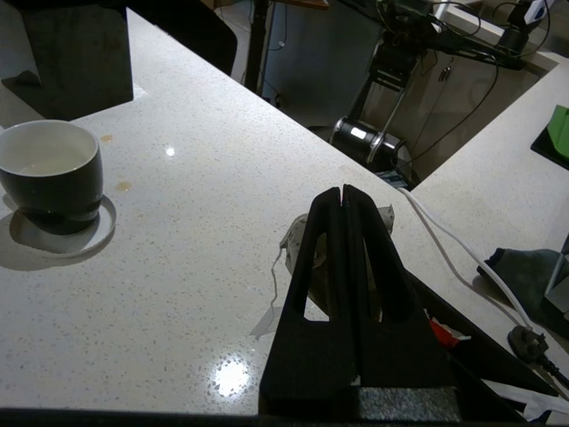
In three-dimensional space, how far apart are the spot at (136, 321) and the spot at (511, 335)? Use m. Reply in plain English.
The Euclidean distance from the spot at (136, 321) to the spot at (511, 335) measures 0.41 meters.
Which one is deeper in the image, the spot at (495, 92) or the spot at (89, 376)? Reply in plain English.
As for the spot at (89, 376) and the spot at (495, 92), the farther away is the spot at (495, 92).
Is the spot at (325, 75) located more distant from the camera compared to the spot at (511, 335)? Return a boolean.
true
